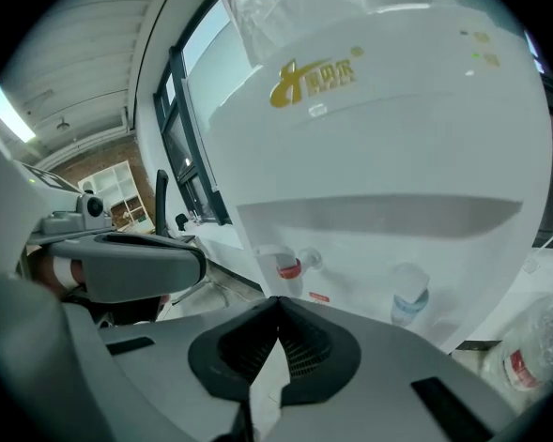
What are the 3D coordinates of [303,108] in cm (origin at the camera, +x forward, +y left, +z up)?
(6.9, -1.5, 6.5)

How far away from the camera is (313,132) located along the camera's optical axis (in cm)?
7.3

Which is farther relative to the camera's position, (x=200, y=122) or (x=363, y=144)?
(x=200, y=122)

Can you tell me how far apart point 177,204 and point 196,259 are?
7.792 feet

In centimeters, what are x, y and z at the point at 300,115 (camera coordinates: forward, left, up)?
(7.2, -1.4, 6.2)

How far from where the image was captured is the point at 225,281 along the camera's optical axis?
1187mm

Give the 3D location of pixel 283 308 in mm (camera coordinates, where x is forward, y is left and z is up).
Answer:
(96, -5, -66)

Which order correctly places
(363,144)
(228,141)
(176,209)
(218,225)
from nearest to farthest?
(363,144) < (228,141) < (218,225) < (176,209)

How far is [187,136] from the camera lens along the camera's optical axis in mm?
1193

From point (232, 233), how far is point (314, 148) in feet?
3.891

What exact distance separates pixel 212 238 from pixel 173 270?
1.244 m

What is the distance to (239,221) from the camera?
0.575 ft

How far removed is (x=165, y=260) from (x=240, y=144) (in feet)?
0.338

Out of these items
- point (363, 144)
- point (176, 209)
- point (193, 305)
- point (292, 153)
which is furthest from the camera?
point (176, 209)

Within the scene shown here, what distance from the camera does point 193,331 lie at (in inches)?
1.93

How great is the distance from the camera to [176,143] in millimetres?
1595

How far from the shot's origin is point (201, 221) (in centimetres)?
189.6

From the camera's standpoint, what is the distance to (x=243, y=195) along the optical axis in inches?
5.51

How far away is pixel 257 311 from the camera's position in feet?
0.279

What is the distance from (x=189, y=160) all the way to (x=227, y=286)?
1.503 meters

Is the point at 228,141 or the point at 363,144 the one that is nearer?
the point at 363,144

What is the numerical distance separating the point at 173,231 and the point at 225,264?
1.917 metres

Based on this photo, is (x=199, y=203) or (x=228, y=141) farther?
(x=199, y=203)
